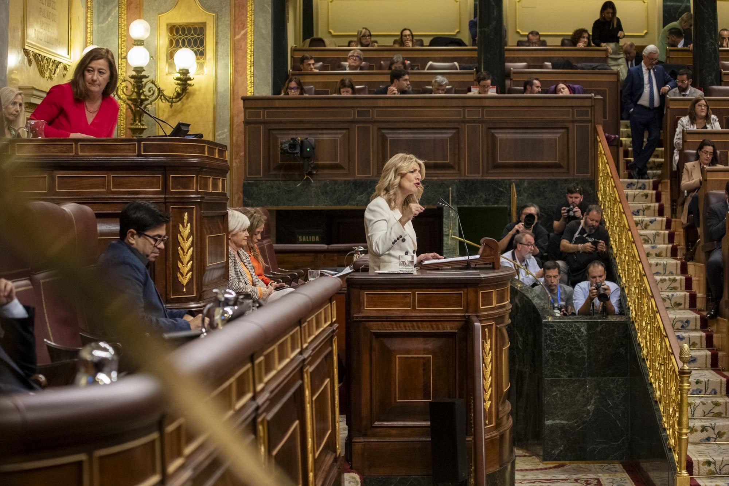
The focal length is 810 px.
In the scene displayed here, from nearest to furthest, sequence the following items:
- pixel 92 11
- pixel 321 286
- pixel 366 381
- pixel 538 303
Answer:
pixel 321 286 → pixel 366 381 → pixel 538 303 → pixel 92 11

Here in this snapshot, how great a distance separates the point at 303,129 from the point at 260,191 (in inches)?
29.8

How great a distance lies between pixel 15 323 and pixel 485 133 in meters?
6.98

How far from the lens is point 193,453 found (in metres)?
1.30

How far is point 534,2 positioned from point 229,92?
774cm

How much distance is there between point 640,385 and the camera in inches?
234

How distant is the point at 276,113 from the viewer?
8125mm

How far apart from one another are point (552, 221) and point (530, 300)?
1.84 meters

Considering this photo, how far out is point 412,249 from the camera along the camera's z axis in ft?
13.1

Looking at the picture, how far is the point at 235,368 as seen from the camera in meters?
1.64

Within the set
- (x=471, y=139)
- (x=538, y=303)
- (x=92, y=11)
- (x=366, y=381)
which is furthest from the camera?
(x=92, y=11)

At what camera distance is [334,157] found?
8.09 metres

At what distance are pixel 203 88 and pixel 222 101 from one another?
294 millimetres

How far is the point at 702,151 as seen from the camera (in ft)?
23.3

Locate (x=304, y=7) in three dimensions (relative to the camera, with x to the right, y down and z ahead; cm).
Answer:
(-112, -440, 1503)

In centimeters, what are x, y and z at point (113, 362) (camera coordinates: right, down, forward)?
(-37, 18, 119)

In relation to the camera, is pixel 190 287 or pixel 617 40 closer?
pixel 190 287

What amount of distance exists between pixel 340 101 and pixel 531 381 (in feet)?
11.2

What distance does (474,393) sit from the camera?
393cm

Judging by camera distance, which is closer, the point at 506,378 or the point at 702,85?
the point at 506,378

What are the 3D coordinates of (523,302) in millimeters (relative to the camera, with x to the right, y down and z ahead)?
(1267, 476, 6438)

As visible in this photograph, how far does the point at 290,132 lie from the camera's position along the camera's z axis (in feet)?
26.6

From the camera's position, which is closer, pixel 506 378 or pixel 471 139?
pixel 506 378
